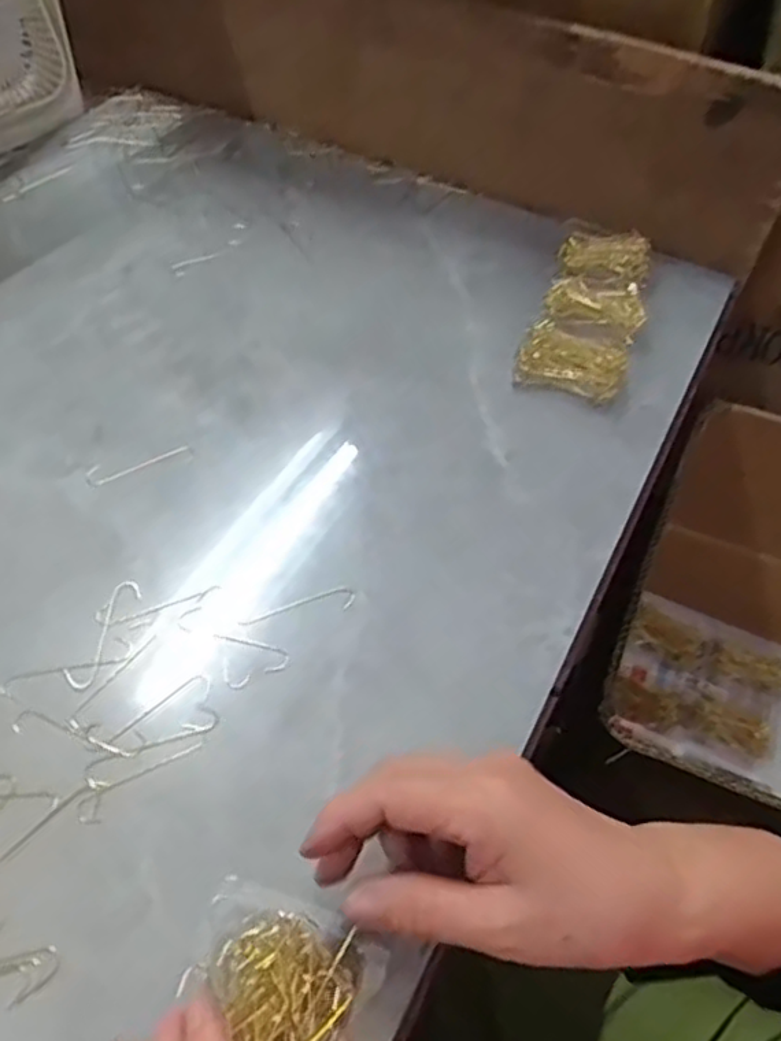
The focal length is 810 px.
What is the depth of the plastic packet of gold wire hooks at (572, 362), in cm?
56.6
